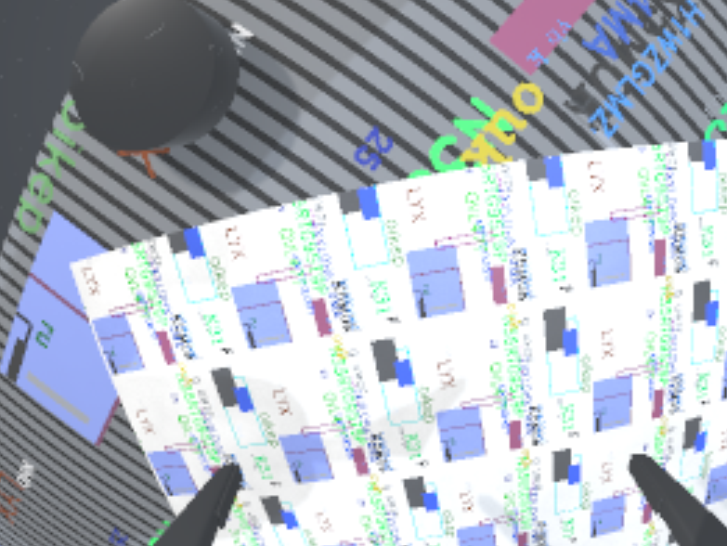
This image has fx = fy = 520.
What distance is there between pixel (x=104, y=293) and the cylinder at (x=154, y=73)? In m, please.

0.090

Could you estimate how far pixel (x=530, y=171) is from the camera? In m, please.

0.164

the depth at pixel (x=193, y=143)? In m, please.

0.168

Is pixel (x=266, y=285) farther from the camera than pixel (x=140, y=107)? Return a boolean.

True

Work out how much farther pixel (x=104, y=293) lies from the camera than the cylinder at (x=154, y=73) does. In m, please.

0.046

